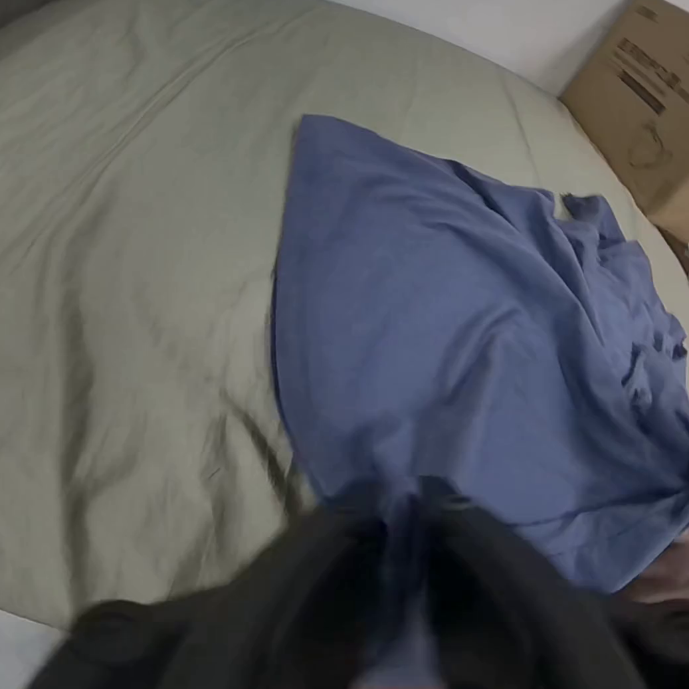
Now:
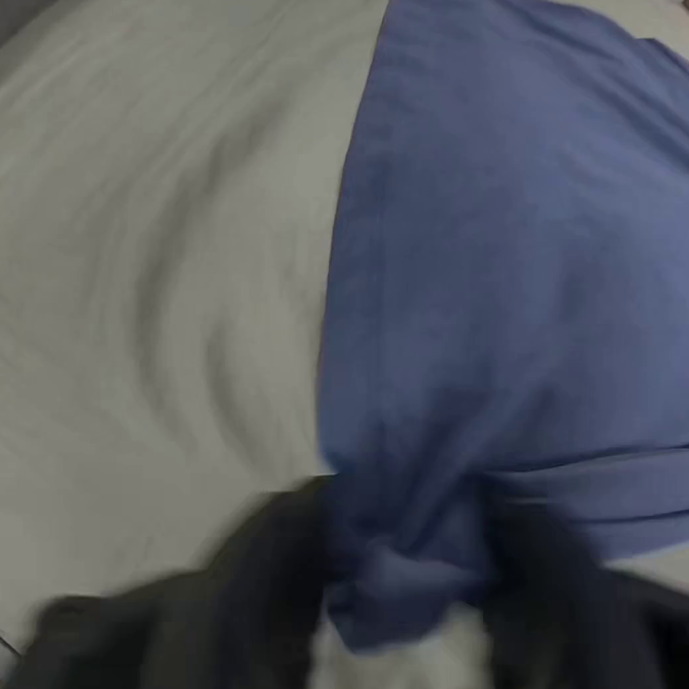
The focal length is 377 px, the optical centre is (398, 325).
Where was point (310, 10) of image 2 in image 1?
[162, 117]
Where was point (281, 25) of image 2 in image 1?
[136, 131]
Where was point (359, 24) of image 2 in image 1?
[190, 137]
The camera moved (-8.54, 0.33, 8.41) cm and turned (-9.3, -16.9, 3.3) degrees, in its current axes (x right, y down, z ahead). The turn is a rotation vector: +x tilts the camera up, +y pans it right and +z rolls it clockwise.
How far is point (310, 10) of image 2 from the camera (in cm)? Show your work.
In image 1: (162, 117)
Lens distortion: too large to triangulate
Depth by eye: about 21.6 cm
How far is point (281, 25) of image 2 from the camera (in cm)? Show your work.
In image 1: (136, 131)
Lens distortion: too large to triangulate
Depth by eye: about 20.4 cm
